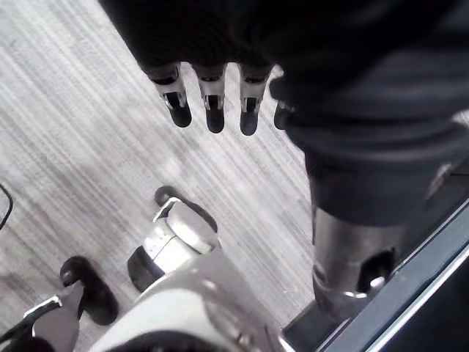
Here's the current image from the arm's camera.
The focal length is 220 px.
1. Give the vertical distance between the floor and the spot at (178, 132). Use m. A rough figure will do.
0.00
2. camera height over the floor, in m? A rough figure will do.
0.58
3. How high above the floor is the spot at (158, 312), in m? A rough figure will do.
0.45
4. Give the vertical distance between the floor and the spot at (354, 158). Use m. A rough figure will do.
0.53
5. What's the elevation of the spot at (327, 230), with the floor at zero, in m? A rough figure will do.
0.51
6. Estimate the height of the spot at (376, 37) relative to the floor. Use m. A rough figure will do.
0.54
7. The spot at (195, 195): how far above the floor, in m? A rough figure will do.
0.00
